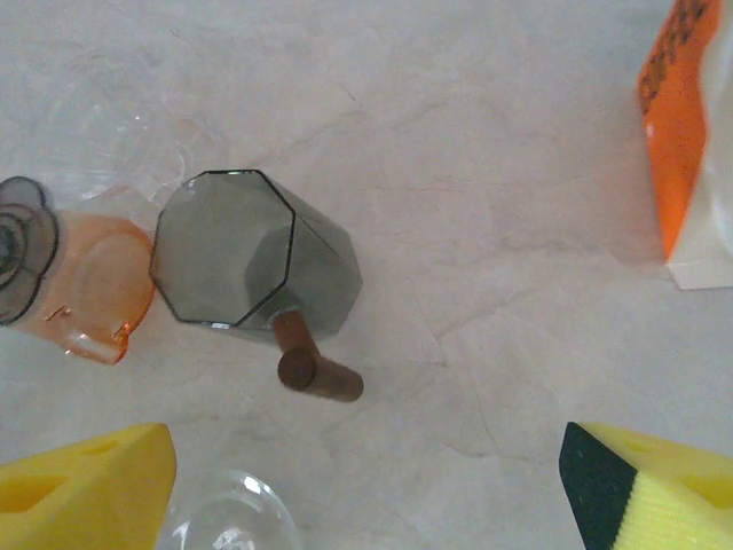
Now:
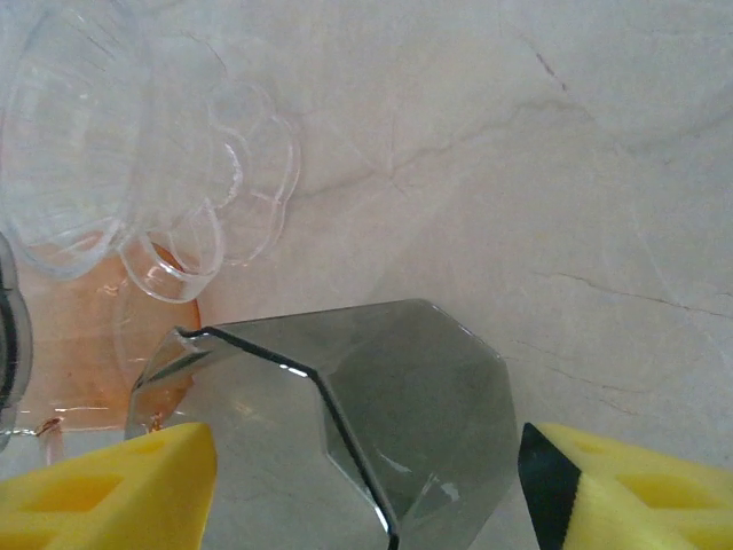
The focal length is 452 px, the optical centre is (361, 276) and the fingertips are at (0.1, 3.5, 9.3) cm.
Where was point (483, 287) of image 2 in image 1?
[334, 201]
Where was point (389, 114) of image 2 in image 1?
[276, 126]
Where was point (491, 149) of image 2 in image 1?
[331, 136]
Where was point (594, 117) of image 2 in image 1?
[375, 116]
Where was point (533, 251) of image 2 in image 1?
[355, 179]
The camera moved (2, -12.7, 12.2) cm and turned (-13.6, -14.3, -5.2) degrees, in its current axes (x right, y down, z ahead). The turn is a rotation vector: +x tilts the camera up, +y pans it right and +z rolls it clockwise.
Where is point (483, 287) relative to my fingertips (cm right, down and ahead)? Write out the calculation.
In image 1: (334, 201)
Lens distortion: small
Without the rotation = (334, 201) rotated by (13.6, 14.3, 5.2) degrees = (463, 84)
Disparity in y = 84 - 287 = -203 px
Pixels from centre = 84 - 276 = -192 px
Depth = (focal length * move down - pixels from centre * move ahead) / disparity = (452 * (-12.7) - (-192) * 12.2) / (-203) = (-5740.4 - (-2342.4)) / (-203) = -3398 / (-203) = 16.7 cm
Right of the camera = (x - centre x) * depth / focal length = (483 - 361) * 16.7 / 452 = 4.5 cm
Down from the camera = (y - centre y) * depth / focal length = (287 - 276) * 16.7 / 452 = 0.4 cm
From the fingertips = (right, down, depth) - fingertips = (4.5, 0.4, 16.7) - (0.1, 3.5, 9.3) = (4.4, -3.1, 7.4) cm
Between the fingers? no
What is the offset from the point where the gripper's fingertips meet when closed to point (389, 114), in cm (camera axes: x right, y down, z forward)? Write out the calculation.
In image 1: (276, 126)
Lens distortion: small
Without the rotation = (276, 126) rotated by (13.6, 14.3, 5.2) degrees = (408, -6)
Disparity in y = -6 - 114 = -120 px
Pixels from centre = -6 - 276 = -282 px
Depth = (focal length * move down - pixels from centre * move ahead) / disparity = (452 * (-12.7) - (-282) * 12.2) / (-120) = (-5740.4 - (-3440.4)) / (-120) = -2300 / (-120) = 19.2 cm
Right of the camera = (x - centre x) * depth / focal length = (389 - 361) * 19.2 / 452 = 1.2 cm
Down from the camera = (y - centre y) * depth / focal length = (114 - 276) * 19.2 / 452 = -6.9 cm
From the fingertips = (right, down, depth) - fingertips = (1.2, -6.9, 19.2) - (0.1, 3.5, 9.3) = (1.1, -10.4, 9.9) cm
Between the fingers? no
